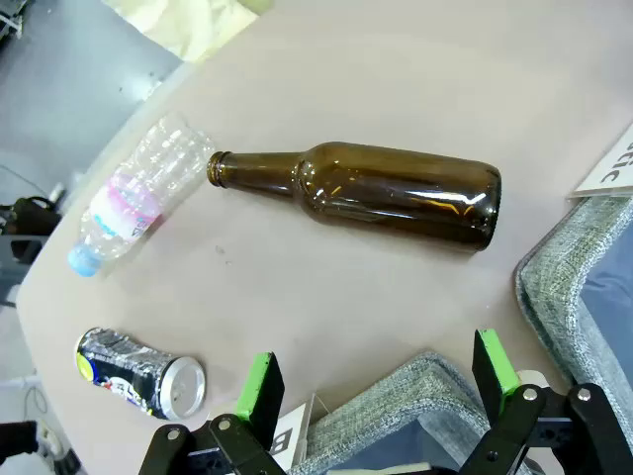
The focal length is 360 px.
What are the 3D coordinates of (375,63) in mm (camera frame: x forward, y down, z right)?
(263, -158, 42)

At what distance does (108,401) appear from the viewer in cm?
28.5

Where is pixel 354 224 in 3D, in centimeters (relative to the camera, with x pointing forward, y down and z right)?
(22.3, -2.0, 1.9)

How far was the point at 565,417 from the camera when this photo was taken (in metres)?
0.077

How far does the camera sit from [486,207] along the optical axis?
177 mm

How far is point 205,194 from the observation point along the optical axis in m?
0.281

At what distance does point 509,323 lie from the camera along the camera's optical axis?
0.732 ft

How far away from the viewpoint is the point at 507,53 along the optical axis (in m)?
0.241

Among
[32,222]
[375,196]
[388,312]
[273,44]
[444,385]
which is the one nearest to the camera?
[444,385]

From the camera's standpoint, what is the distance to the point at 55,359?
0.306 m

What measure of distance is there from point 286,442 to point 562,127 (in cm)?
30.3

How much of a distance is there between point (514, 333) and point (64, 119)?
1.873 meters

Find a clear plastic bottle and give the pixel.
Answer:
(139, 203)

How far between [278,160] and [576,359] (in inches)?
8.10

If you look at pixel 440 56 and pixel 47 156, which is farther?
pixel 47 156

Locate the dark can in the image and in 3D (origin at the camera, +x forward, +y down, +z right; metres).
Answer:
(139, 371), at (0.229, 0.085, -0.135)

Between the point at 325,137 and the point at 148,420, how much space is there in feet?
0.946

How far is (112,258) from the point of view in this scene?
29.6cm

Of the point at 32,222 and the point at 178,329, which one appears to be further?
the point at 32,222
